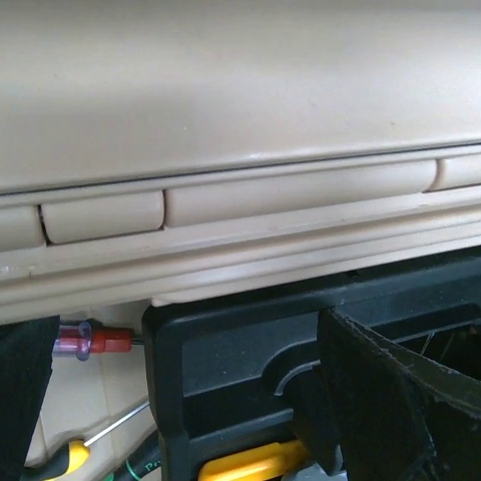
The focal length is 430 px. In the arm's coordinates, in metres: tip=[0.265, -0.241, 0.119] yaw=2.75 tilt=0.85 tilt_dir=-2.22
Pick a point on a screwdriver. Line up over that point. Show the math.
Screwdriver: pixel (67, 460)
Spot straight below the gripper: (187, 314)
Offset right in the image ≈ -0.043 m
Offset up in the image ≈ -0.100 m
Image right, in the arm's axes = (cos(yaw), sin(yaw)) = (cos(2.75), sin(2.75)) = (-0.924, 0.382)
Image up, in the arm's axes = (-sin(yaw), cos(yaw)) = (-0.382, -0.924)
Move = offset right × image right + offset up × image up = -0.043 × (-0.924, 0.382) + (-0.100) × (-0.382, -0.924) = (0.078, 0.076) m
Goal = tip + move = (0.265, -0.241) + (0.078, 0.076) = (0.343, -0.165) m
Distance to move = √(0.078² + 0.076²) = 0.109 m
Lined up before the move (within 0.02 m)? 0.109 ≥ 0.02, so no
